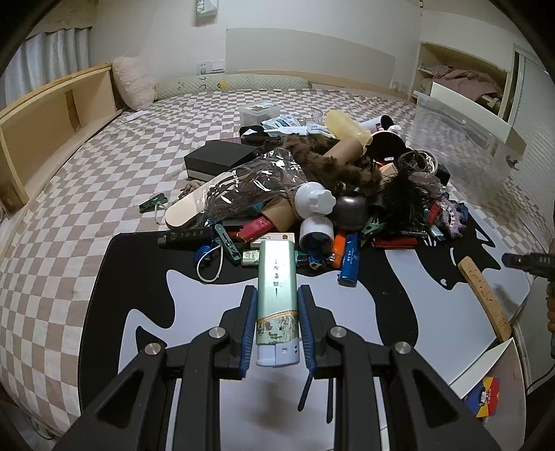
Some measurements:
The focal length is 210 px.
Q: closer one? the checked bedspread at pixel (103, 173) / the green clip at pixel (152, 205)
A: the green clip
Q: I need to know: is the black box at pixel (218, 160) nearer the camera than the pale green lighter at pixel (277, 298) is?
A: no
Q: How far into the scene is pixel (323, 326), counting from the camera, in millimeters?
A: approx. 82 millimeters
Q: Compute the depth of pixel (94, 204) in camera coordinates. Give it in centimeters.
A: approx. 30.6 centimeters
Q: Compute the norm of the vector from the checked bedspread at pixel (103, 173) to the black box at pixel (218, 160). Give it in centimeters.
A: approx. 33.1 centimeters
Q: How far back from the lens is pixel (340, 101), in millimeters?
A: approx. 876 millimeters
